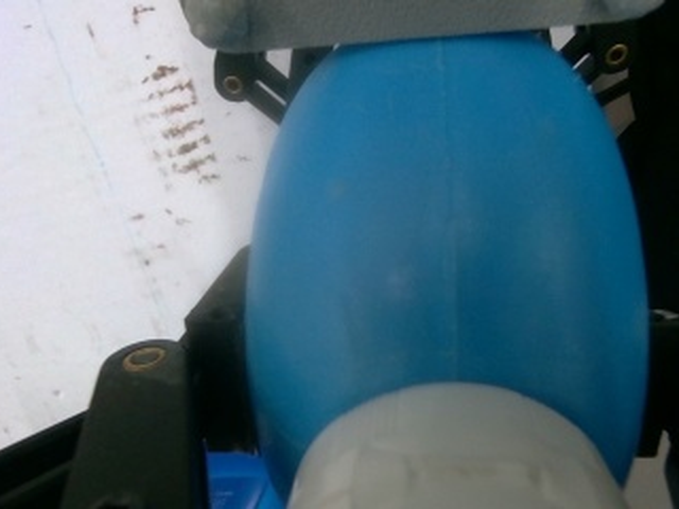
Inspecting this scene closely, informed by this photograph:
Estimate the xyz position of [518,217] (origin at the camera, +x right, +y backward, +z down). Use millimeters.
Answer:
(25, -63, -5)

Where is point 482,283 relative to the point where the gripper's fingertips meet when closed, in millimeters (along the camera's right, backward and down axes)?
(2, 49, -3)

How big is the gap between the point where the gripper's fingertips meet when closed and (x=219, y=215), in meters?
0.21

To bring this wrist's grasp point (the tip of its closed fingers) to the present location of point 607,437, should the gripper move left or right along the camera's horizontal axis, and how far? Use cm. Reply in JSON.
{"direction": "right", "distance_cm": 2.2}

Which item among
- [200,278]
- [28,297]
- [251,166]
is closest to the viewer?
[251,166]

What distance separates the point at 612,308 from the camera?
64mm

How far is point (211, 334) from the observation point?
0.08 meters

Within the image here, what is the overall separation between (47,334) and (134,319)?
0.243 feet

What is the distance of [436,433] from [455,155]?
0.04m

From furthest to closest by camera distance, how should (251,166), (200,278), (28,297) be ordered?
(28,297)
(200,278)
(251,166)

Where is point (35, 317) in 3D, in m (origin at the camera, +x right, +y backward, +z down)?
(-0.224, -0.351, 0.046)

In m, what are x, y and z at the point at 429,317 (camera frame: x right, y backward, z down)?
(0.013, -0.063, 0.009)

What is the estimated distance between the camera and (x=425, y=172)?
6.5 centimetres

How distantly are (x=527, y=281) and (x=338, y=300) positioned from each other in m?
0.03

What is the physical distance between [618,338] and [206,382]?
6.7 centimetres

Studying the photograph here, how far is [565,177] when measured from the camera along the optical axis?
64 mm

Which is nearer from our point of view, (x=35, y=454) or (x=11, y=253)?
(x=35, y=454)

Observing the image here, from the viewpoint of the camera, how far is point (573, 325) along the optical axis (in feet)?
0.20

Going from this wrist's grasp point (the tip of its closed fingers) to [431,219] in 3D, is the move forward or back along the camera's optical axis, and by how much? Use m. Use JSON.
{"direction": "back", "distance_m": 0.048}

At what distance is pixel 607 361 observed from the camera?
64 millimetres

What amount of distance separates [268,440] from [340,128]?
0.05 meters

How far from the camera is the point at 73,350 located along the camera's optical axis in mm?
356

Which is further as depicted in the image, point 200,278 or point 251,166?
point 200,278

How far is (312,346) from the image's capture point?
0.07m

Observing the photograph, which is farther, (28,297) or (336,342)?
(28,297)

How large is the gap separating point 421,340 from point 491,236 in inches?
0.68

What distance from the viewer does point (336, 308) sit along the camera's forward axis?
0.07 m
